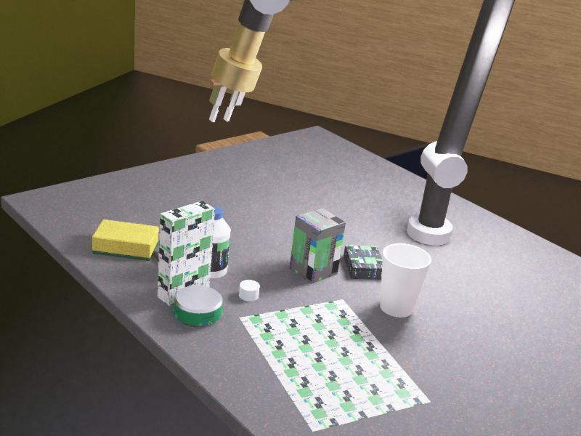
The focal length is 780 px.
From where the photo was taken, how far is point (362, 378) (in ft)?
4.14

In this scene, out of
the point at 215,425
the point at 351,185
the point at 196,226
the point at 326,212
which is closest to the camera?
the point at 196,226

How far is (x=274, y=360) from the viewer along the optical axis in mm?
1280

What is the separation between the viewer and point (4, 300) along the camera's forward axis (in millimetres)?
2782

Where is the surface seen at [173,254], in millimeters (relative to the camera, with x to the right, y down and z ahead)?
(-201, 63, 1336)

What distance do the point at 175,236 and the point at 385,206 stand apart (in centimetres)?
66.5

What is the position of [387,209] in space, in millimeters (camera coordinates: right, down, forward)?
(228, -20, 1820)

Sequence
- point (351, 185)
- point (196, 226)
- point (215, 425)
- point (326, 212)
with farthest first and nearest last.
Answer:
1. point (215, 425)
2. point (351, 185)
3. point (326, 212)
4. point (196, 226)

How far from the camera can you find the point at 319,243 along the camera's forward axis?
146.0cm

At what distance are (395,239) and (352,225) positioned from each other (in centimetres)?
10.2

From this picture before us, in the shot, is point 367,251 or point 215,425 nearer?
point 367,251

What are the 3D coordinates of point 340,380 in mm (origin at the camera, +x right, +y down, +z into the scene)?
(80, 262, 1252)

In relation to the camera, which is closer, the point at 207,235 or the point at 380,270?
the point at 207,235

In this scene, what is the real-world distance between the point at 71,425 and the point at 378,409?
1.37 m

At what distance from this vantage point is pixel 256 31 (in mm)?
1376

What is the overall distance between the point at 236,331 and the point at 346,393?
0.23 meters

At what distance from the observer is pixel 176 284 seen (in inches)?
53.98

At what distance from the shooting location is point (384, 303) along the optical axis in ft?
4.69

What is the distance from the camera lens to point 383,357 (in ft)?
4.32

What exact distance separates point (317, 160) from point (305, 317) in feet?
2.35

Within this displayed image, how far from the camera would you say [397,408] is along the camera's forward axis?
1.21 metres

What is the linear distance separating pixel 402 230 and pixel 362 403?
604mm
